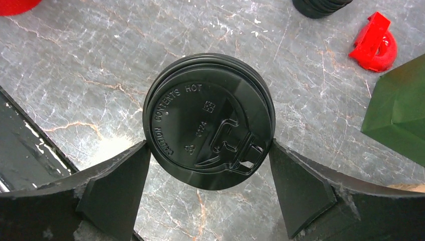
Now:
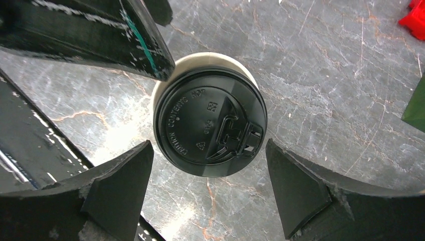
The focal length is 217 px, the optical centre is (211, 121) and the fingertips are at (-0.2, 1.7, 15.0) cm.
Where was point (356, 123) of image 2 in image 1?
[326, 135]
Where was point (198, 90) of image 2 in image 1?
[194, 84]
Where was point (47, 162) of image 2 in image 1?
[34, 173]
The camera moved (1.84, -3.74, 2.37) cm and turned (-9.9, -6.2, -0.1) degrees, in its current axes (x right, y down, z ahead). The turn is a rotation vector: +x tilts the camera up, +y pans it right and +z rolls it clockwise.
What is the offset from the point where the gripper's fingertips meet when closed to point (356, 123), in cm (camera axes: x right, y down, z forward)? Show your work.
Match in image 1: (326, 135)
Lens distortion: small
Without the rotation = (326, 135) rotated by (9.9, 6.2, 0.1) degrees = (359, 97)
Parallax in y = 97 - 123 = -26 px
Pixels from centre = 97 - 121 = -24 px
Depth = (focal length * move down - pixels from centre * move ahead) / parallax = (217 * (-3.74) - (-24) * 2.37) / (-26) = (-811.58 - (-56.88)) / (-26) = -754.7 / (-26) = 29.0 cm
Right of the camera: about 19.6 cm
Down from the camera: about 0.3 cm
Offset = (right, down, depth) - fingertips = (19.6, 0.3, 29.0) - (-0.2, 1.7, 15.0) = (19.8, -1.4, 14.0) cm
Between the fingers? no
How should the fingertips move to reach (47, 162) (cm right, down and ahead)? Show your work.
Match in image 1: (34, 173)
Lens distortion: small
Without the rotation = (34, 173) rotated by (9.9, 6.2, 0.1) degrees = (74, 132)
Parallax in y = 132 - 162 = -30 px
Pixels from centre = 132 - 121 = 11 px
Depth = (focal length * move down - pixels from centre * move ahead) / parallax = (217 * (-3.74) - 11 * 2.37) / (-30) = (-811.58 - 26.07) / (-30) = -837.65 / (-30) = 27.9 cm
Right of the camera: about -21.3 cm
Down from the camera: about 5.4 cm
Offset = (right, down, depth) - fingertips = (-21.3, 5.4, 27.9) - (-0.2, 1.7, 15.0) = (-21.1, 3.7, 12.9) cm
Between the fingers? no
